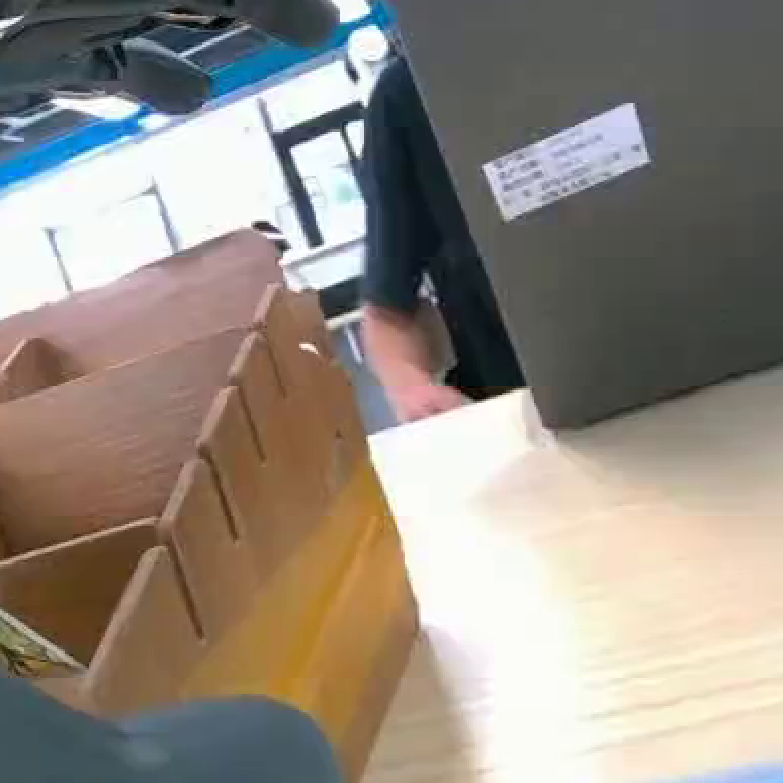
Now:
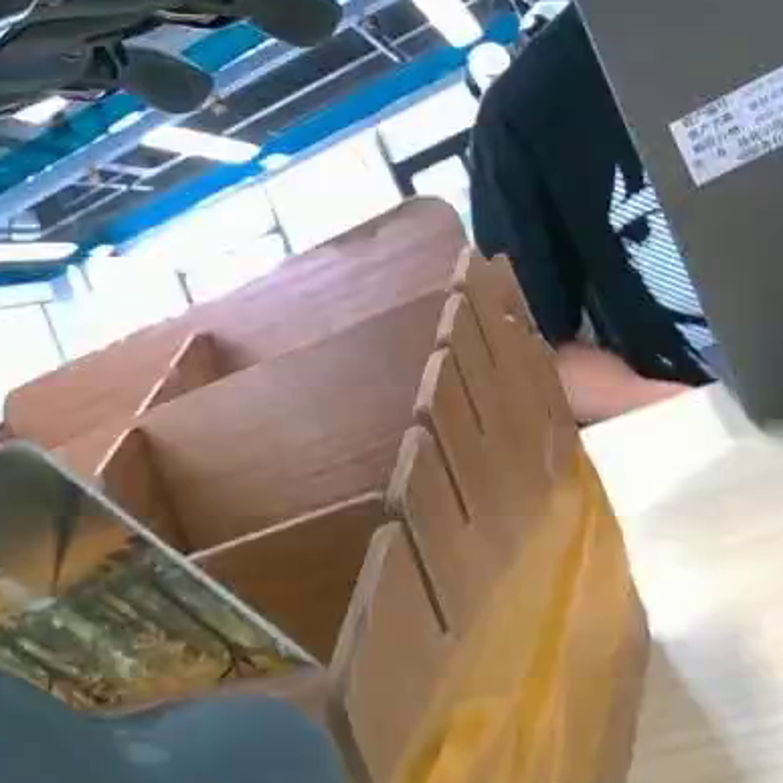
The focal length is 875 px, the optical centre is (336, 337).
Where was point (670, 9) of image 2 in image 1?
[486, 64]
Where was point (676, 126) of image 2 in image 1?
[488, 167]
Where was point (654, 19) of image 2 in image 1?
[472, 71]
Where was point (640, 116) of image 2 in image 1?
[457, 158]
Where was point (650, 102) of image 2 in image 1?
[471, 144]
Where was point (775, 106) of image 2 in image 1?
[574, 157]
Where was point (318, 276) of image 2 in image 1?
[146, 294]
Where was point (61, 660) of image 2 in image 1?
out of view
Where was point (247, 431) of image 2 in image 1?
[66, 440]
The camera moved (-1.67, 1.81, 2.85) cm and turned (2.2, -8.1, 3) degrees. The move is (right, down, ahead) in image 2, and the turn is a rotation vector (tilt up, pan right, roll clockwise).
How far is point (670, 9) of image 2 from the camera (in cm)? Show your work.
In image 1: (486, 64)
Lens distortion: small
Without the rotation = (486, 64) rotated by (-2.2, 8.1, -3) degrees = (601, 81)
Shift in y = 81 - 9 = 72 px
Pixels from centre = 81 - 337 = -256 px
Depth = (focal length * move down - pixels from centre * move ahead) / shift = (875 * 1.81 - (-256) * 2.85) / 72 = (1583.75 - (-729.6)) / 72 = 2313.35 / 72 = 32.1 cm
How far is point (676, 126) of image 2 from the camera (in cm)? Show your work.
In image 1: (488, 167)
Lens distortion: small
Without the rotation = (488, 167) rotated by (-2.2, 8.1, -3) degrees = (609, 185)
Shift in x = 609 - 676 = -67 px
Pixels from centre = 609 - 336 = 273 px
Depth = (focal length * move right - pixels from centre * move ahead) / shift = (875 * (-1.67) - 273 * 2.85) / (-67) = (-1461.25 - 778.05) / (-67) = -2239.3 / (-67) = 33.4 cm
